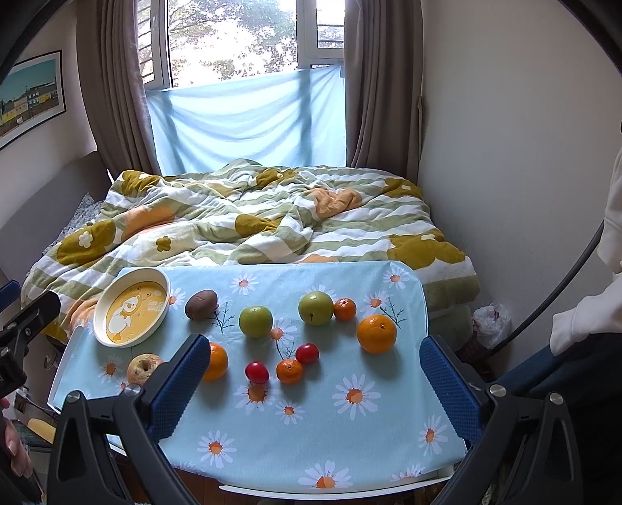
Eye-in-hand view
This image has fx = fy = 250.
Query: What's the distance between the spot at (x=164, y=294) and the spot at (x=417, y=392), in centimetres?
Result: 47.2
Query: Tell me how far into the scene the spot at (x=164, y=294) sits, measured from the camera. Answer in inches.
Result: 16.6
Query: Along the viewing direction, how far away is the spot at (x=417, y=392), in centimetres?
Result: 28.0
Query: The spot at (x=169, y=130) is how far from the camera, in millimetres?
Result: 1339
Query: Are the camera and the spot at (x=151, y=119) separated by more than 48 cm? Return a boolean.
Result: True
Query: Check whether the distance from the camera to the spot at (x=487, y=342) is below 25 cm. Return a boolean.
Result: False
